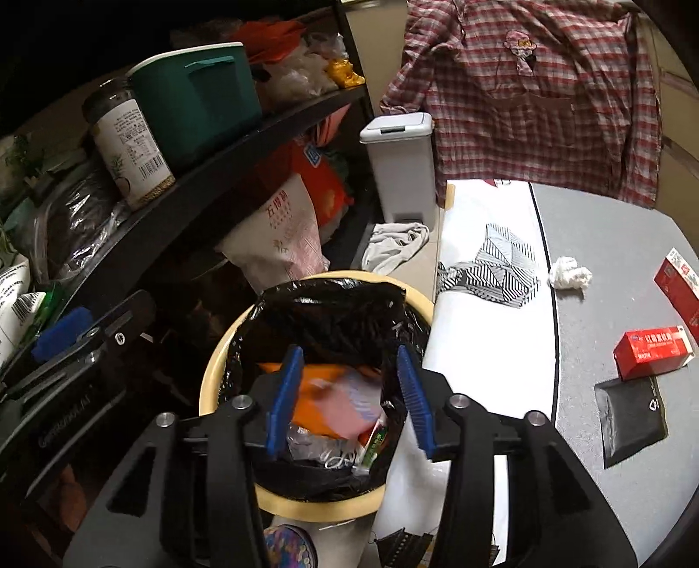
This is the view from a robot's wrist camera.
The straight-line distance between the green stick packet @ column 376, row 442 and the rag @ column 394, row 237 is 60.5 cm.
Looking at the rag @ column 394, row 237 and the patterned white cloth @ column 493, row 261, the one further back is the rag.
Between the spot at column 294, row 490 and the green stick packet @ column 376, row 442, the more distant from the lens is the green stick packet @ column 376, row 442.
Subtracting the depth of the spot at column 351, row 452 from that of the white pedal bin @ column 402, row 167 gives 31.7 cm.
Relative to the camera, the cream bin @ column 209, row 384 sits at a depth of 26.9 cm.
